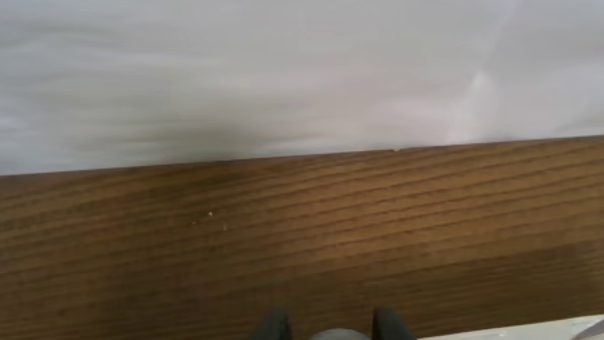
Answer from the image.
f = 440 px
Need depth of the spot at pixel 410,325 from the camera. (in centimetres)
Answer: 20
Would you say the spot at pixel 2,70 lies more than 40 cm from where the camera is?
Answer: no
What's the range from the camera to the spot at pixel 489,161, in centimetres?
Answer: 27
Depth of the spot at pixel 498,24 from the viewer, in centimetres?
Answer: 21
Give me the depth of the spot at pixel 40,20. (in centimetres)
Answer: 19
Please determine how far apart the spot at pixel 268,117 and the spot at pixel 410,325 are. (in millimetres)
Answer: 131
